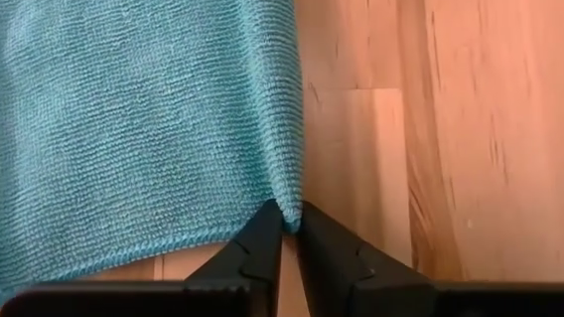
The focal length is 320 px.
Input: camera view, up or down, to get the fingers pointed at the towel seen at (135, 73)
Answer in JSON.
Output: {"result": "up"}
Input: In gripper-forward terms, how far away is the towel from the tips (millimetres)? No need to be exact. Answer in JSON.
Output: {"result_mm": 18}
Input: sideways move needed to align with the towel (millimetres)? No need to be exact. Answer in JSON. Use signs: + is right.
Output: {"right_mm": -55}
